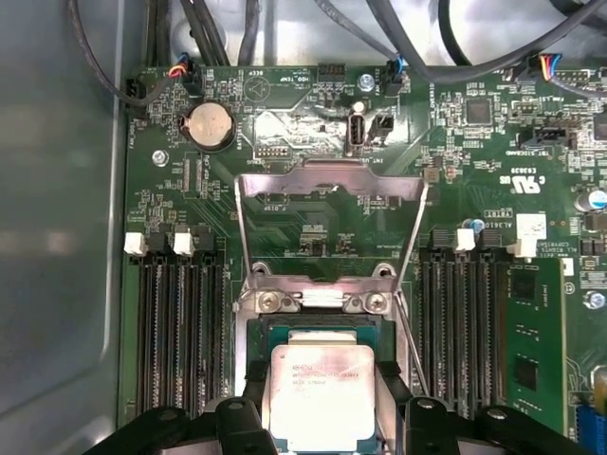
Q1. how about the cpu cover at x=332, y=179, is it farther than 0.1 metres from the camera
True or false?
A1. true

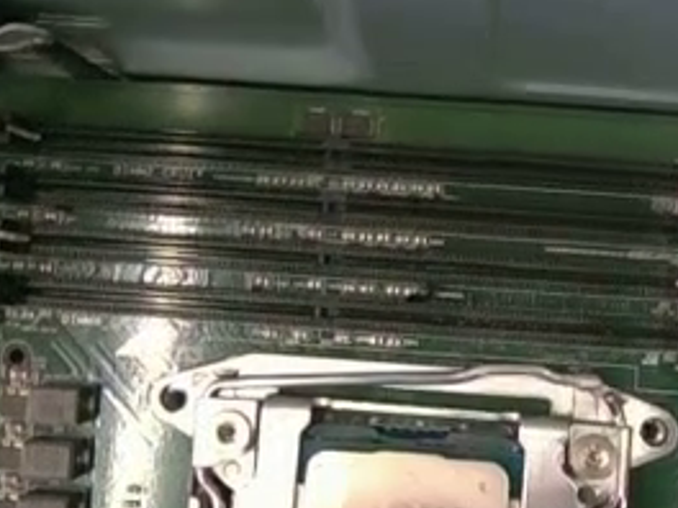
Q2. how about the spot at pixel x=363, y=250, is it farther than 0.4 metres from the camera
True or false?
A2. false

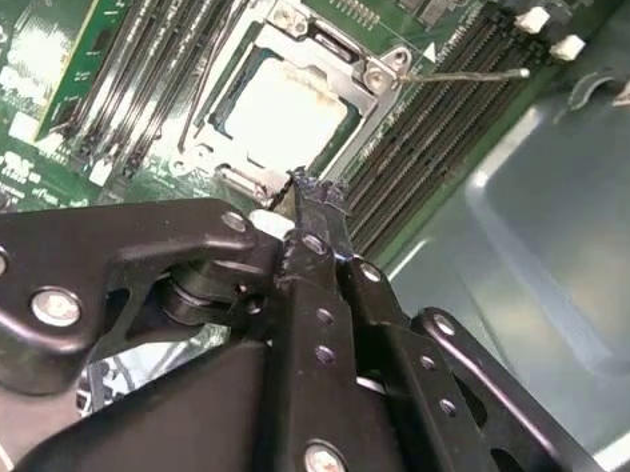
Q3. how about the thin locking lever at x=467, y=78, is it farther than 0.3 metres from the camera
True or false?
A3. false

